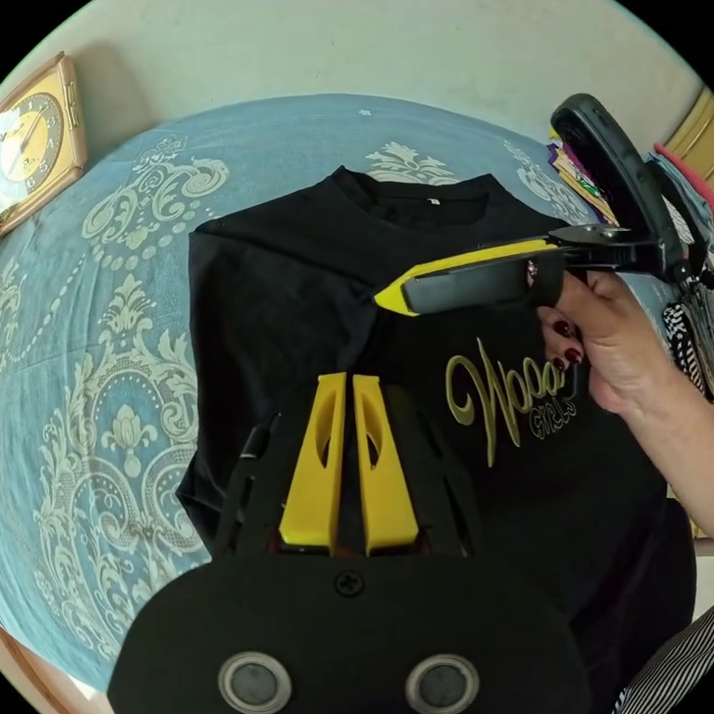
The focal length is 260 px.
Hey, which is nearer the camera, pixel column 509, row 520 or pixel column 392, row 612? pixel column 392, row 612
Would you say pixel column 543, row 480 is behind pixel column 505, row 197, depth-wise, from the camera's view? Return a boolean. false
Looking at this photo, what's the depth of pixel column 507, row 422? 11.8 in
